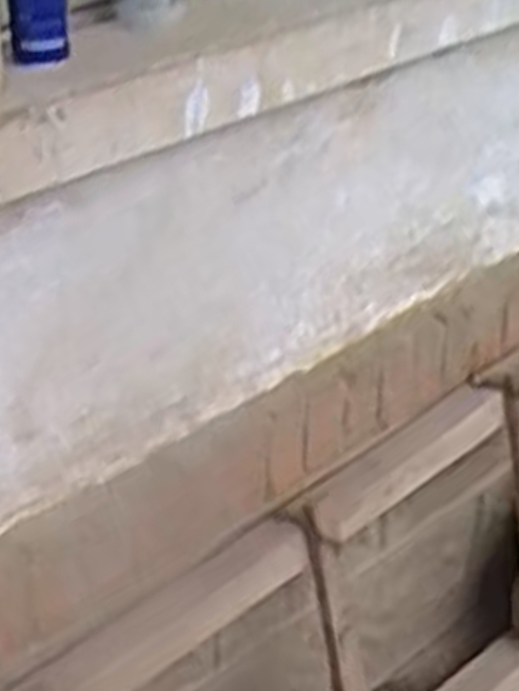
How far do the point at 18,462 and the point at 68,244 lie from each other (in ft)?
0.709

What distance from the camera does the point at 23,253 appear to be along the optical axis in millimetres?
1094

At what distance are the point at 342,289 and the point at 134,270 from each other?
340 millimetres

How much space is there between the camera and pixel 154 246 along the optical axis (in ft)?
4.042

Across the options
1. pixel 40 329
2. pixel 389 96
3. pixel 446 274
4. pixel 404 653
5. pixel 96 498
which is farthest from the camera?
pixel 404 653

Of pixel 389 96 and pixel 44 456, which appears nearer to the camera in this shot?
pixel 44 456

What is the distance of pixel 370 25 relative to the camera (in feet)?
4.199

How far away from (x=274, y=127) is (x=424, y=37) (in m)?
0.213

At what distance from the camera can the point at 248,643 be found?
4.988 ft

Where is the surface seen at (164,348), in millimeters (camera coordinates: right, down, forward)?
(-99, 4, 1297)

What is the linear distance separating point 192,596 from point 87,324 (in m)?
0.310

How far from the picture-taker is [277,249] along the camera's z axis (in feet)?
4.504

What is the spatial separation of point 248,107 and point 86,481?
0.407 meters

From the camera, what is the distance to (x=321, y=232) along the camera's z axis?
141.4cm

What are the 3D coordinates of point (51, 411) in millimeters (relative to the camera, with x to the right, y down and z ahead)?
(-201, 64, 1201)

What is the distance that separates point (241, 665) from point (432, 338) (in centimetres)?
47.1

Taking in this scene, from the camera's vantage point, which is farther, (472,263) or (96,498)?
(472,263)

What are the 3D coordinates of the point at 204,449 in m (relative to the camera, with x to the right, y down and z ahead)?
(-0.060, 0.114, 1.362)

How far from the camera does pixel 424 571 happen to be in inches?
70.25

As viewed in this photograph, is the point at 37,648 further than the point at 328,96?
No

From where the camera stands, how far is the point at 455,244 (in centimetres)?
162.8

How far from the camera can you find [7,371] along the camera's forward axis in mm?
1135

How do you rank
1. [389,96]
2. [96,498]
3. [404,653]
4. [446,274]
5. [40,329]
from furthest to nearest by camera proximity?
1. [404,653]
2. [446,274]
3. [389,96]
4. [96,498]
5. [40,329]
